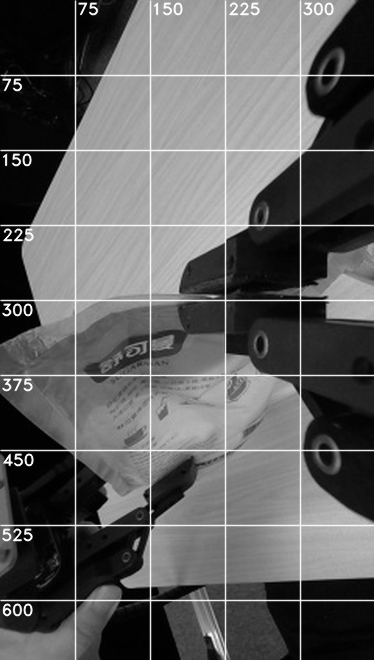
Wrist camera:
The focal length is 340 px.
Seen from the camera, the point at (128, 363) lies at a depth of 14.1 cm.
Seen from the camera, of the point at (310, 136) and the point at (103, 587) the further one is the point at (310, 136).
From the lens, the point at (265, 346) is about 7.0 cm away.
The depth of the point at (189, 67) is 33.6 cm.
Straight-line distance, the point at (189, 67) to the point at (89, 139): 18.9 cm.
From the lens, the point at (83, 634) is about 18.5 cm away.
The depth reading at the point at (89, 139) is 46.5 cm.
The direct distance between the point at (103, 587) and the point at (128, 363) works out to 14.2 cm.
